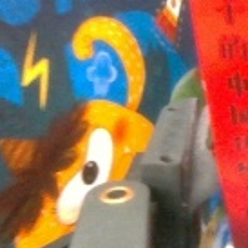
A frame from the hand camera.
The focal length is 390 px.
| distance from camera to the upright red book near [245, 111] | 5 cm |
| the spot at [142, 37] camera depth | 17 cm |
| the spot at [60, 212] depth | 14 cm |
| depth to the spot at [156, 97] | 18 cm |
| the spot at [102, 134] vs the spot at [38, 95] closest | the spot at [38, 95] |
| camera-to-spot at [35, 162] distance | 13 cm |
